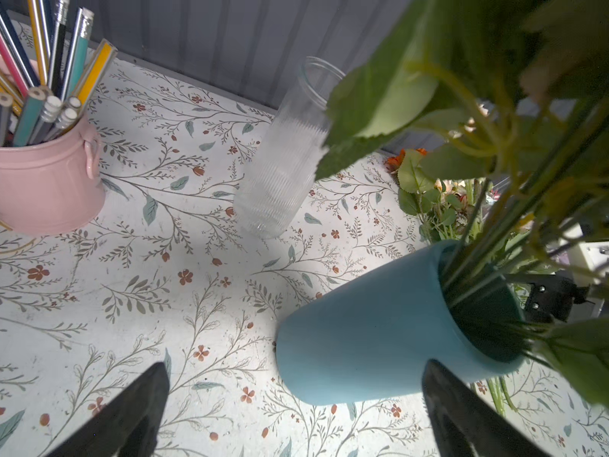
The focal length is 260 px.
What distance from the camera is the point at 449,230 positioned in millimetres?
532

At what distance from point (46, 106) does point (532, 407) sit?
69.0cm

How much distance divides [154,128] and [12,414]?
322 millimetres

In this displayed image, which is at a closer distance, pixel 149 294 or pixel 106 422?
pixel 106 422

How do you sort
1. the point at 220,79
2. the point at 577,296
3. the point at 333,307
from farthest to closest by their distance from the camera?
1. the point at 220,79
2. the point at 577,296
3. the point at 333,307

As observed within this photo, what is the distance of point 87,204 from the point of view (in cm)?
25.0

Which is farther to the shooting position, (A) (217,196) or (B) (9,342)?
(A) (217,196)

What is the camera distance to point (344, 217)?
1.491ft

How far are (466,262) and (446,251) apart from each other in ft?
0.07

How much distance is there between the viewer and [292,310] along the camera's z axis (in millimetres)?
328

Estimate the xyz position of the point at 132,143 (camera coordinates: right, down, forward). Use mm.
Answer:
(-232, -107, 336)

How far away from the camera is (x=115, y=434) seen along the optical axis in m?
0.07

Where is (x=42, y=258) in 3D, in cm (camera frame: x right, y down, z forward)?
(-25.2, 2.7, 23.6)

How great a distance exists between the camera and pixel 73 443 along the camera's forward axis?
0.06 m

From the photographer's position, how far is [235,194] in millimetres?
351

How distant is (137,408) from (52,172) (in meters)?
0.21

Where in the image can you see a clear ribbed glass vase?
[281,166]

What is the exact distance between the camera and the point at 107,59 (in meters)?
0.18

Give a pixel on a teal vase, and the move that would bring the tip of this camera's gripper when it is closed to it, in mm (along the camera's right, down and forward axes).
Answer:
(371, 336), offset (48, 15, 75)
